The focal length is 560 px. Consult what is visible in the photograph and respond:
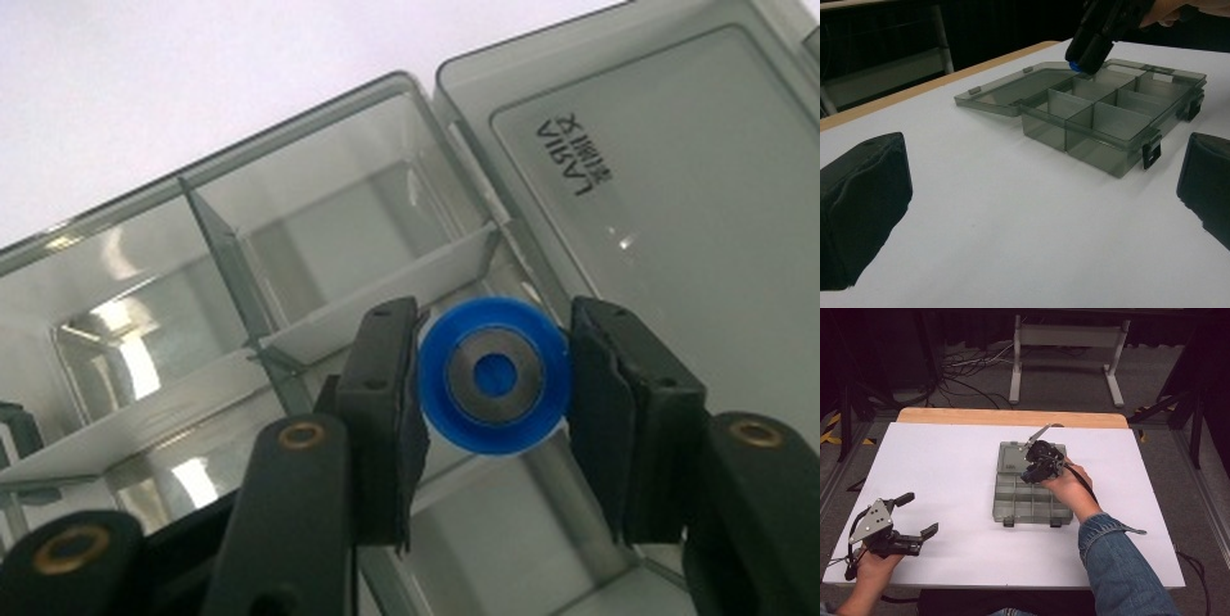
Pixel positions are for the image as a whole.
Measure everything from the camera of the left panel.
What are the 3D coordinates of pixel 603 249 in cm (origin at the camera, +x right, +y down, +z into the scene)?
(5.8, -1.7, 16.2)

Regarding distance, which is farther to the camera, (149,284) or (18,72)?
(18,72)

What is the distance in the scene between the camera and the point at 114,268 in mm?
162

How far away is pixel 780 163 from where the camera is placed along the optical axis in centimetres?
17.4

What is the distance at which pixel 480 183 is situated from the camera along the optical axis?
0.468ft

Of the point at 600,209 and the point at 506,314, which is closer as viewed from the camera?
the point at 506,314

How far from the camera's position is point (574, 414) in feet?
0.30

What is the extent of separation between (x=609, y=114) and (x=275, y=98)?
111 mm

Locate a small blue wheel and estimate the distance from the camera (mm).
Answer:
(493, 375), 90 mm

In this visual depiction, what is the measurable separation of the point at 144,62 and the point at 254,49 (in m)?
0.04

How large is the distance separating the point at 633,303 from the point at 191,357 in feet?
0.44

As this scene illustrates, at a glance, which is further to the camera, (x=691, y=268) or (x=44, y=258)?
(x=691, y=268)

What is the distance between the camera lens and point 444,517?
0.523 feet

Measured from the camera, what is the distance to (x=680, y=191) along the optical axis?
171 millimetres

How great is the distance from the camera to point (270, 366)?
131 millimetres

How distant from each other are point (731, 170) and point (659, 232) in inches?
1.38

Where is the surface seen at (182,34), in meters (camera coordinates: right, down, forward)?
(-0.079, -0.096, 0.199)

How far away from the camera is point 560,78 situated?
0.17 meters
